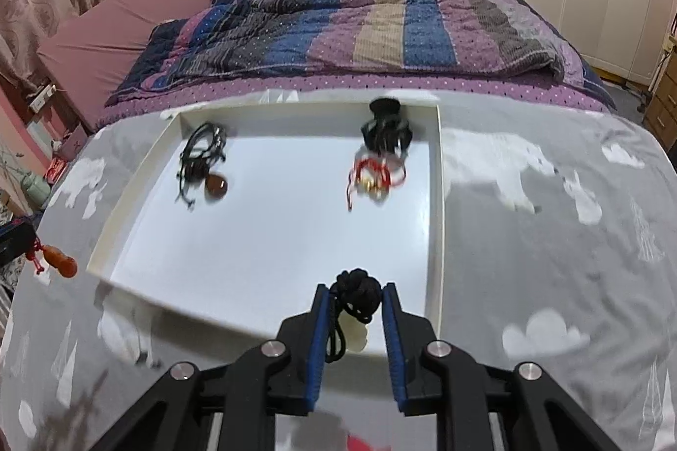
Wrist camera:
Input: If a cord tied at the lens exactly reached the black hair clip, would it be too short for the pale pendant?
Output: no
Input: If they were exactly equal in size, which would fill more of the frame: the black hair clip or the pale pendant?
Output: the pale pendant
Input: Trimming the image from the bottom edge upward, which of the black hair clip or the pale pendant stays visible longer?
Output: the black hair clip
